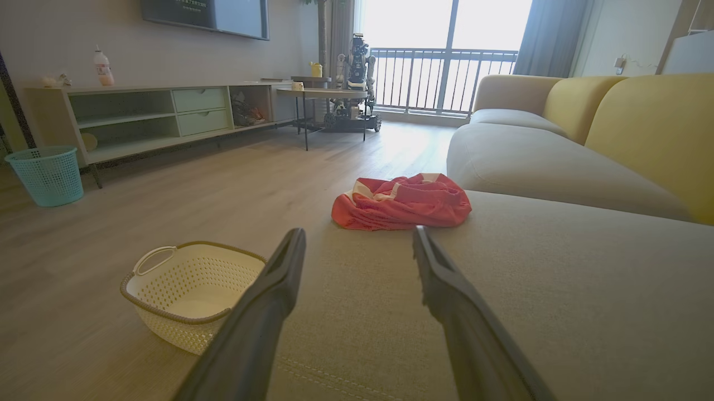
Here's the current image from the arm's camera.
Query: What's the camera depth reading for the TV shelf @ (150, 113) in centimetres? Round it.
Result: 169
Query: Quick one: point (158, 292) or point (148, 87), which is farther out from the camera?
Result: point (148, 87)
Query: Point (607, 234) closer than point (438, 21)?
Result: Yes.
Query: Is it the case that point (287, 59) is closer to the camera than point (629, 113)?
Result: No.
